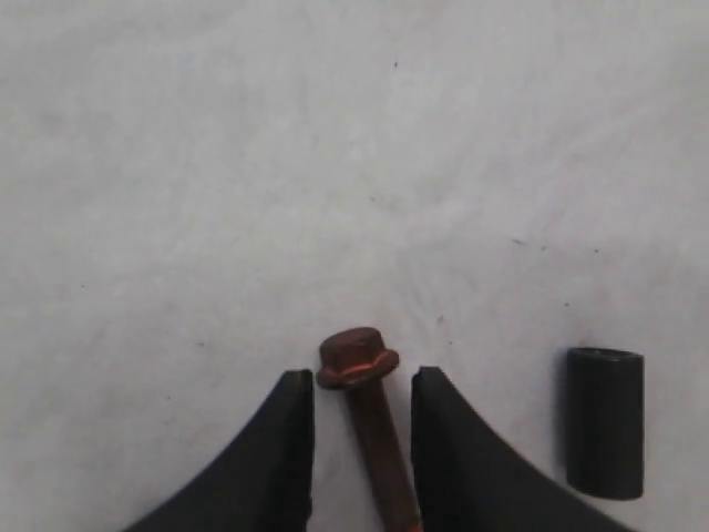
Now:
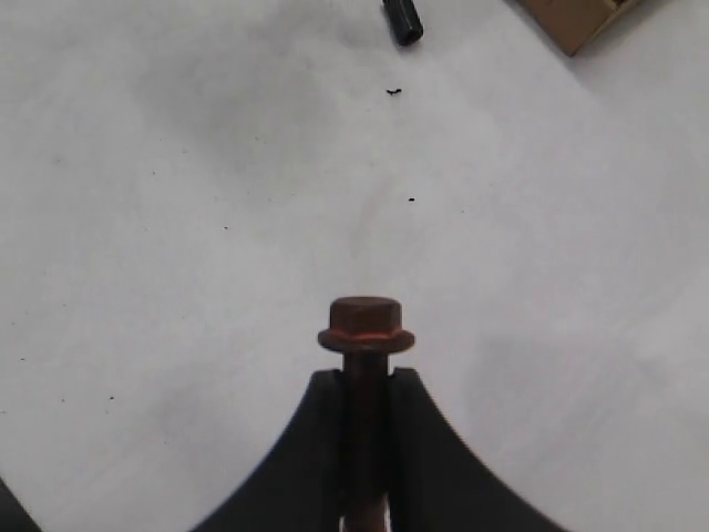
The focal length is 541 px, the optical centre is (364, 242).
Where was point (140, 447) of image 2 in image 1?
out of view
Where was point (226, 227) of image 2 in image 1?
out of view
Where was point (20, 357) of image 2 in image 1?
out of view
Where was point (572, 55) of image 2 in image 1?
out of view
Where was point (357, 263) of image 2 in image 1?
out of view
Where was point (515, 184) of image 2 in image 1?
out of view
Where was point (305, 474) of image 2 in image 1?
on the gripper
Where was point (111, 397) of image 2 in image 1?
out of view
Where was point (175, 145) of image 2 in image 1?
out of view
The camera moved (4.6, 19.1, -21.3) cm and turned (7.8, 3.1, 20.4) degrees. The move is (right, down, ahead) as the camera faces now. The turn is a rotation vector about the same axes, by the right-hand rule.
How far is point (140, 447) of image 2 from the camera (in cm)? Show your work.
Match in image 1: out of view, so can't triangulate
Depth ≈ 28.0 cm
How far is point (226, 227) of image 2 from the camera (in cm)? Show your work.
Match in image 1: out of view, so can't triangulate
Depth ≈ 31.3 cm
